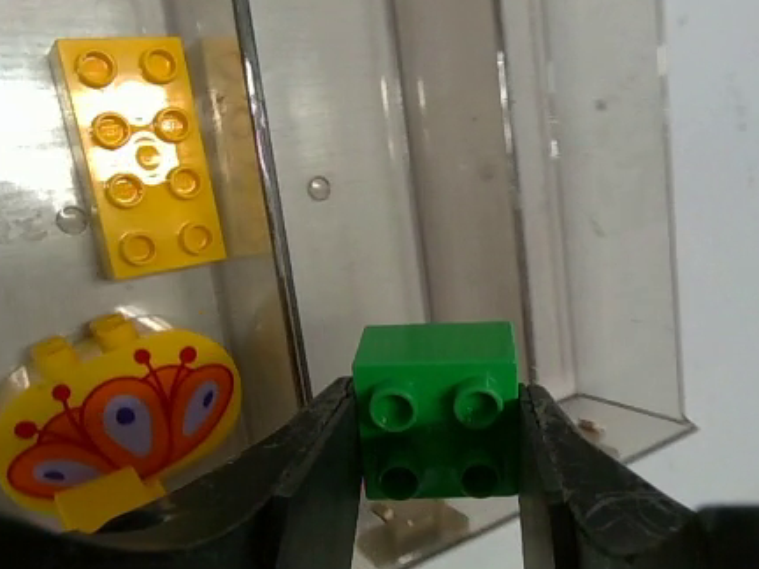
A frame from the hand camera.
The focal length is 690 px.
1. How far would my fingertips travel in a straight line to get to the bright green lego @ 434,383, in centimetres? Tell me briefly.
From the fingertips, the distance to the bright green lego @ 434,383 comes to 1.6 centimetres.
